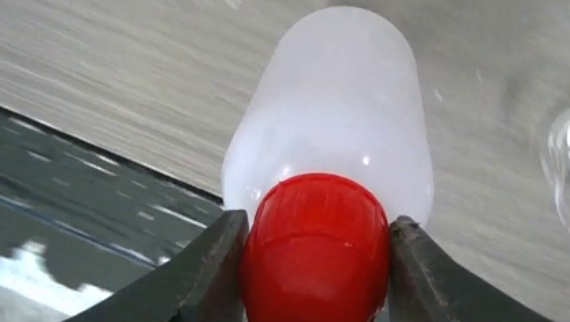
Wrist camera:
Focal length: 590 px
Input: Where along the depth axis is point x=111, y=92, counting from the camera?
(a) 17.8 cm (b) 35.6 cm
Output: b
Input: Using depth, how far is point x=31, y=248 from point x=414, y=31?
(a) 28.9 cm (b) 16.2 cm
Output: a
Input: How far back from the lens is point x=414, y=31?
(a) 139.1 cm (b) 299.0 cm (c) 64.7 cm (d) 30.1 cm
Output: d
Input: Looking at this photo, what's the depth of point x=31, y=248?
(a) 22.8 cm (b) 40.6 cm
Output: b
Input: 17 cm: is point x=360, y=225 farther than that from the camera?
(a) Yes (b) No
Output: b
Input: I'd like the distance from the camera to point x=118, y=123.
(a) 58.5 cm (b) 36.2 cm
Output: b
